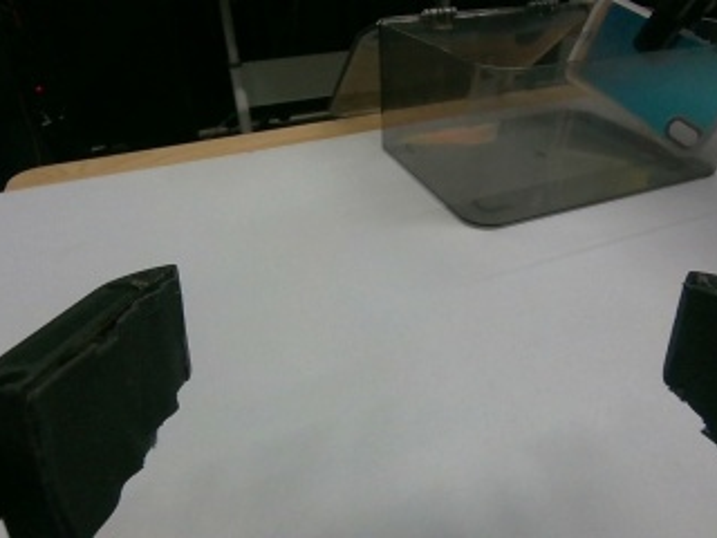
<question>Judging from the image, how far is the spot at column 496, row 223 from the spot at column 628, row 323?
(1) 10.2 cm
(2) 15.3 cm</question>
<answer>(1)</answer>
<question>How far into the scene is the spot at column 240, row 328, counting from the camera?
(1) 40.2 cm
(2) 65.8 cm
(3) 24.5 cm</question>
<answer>(3)</answer>
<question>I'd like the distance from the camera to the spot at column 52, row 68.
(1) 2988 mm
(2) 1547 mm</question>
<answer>(2)</answer>
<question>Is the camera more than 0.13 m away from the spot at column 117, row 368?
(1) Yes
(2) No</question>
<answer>(2)</answer>
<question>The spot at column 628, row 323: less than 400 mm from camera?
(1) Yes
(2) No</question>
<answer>(1)</answer>
